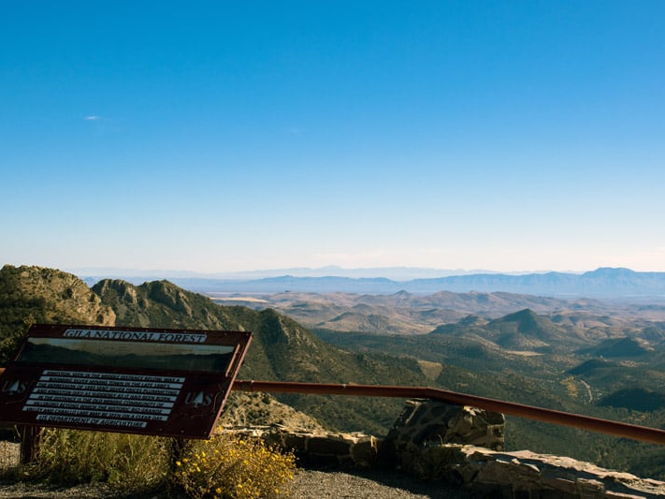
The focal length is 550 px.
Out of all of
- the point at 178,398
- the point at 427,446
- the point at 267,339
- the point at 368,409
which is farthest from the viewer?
the point at 267,339

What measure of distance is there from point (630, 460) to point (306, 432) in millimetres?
66805

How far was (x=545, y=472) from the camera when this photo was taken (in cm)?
600

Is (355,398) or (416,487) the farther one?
(355,398)

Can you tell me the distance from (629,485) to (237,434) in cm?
478

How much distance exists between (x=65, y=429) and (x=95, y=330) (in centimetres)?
120

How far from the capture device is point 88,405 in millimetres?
5823

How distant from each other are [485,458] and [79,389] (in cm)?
479

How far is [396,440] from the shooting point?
765 centimetres

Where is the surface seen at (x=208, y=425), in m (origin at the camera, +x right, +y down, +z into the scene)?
(-1.24, 1.75, 5.41)

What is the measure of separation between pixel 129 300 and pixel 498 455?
7534 cm

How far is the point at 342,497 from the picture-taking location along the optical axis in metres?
6.19

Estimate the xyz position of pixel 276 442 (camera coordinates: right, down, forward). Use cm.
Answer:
(-80, 274, 776)

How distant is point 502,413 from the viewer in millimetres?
7394

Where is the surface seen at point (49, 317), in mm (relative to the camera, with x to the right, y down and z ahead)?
(-17351, 4191, 33131)

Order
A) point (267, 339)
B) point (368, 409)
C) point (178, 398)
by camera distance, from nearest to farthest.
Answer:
point (178, 398) < point (368, 409) < point (267, 339)

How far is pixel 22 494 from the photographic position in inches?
234

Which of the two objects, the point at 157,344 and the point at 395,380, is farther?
the point at 395,380

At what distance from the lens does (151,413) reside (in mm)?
5632

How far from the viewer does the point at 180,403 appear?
5662 mm

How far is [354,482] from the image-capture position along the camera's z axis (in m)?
6.78

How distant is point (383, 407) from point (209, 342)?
177 feet
